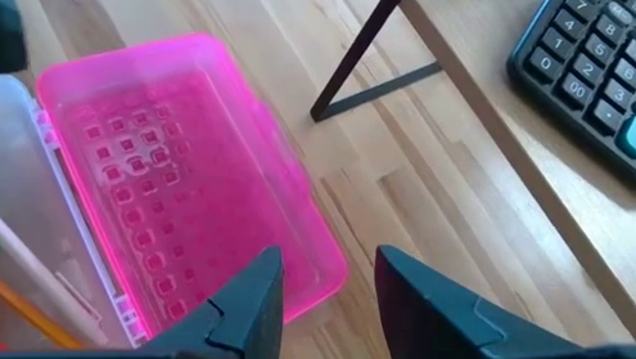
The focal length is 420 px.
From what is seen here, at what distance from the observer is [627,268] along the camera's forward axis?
21.4 centimetres

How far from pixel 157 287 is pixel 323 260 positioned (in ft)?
0.385

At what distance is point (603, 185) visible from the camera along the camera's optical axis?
232 millimetres

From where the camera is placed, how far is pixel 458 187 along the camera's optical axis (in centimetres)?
39.2

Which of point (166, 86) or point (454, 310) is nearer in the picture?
point (454, 310)

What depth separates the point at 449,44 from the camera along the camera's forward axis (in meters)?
0.232

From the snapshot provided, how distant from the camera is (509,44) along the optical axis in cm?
25.1

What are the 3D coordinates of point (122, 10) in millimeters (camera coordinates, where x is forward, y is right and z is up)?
(336, -160, 138)

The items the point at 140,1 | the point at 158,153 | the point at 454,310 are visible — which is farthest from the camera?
the point at 140,1

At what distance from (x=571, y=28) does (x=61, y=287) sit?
0.325 m

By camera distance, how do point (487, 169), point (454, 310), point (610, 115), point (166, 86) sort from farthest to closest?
point (487, 169) > point (166, 86) > point (610, 115) > point (454, 310)

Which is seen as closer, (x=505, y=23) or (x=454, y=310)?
(x=454, y=310)

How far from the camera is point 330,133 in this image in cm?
36.4

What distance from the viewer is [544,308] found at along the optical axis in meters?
0.374

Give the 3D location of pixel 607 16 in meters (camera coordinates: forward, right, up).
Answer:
(0.250, 0.165, 0.093)

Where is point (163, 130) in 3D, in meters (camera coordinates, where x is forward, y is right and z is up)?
(0.305, -0.115, 0.036)

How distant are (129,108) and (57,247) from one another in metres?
0.111

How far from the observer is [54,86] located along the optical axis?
0.270 metres

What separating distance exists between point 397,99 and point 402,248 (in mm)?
148

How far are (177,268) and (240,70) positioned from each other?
0.577 ft

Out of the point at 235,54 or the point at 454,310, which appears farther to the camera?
the point at 235,54

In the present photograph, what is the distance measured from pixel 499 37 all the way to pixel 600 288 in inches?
5.75

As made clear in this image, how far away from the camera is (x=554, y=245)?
1.340 feet
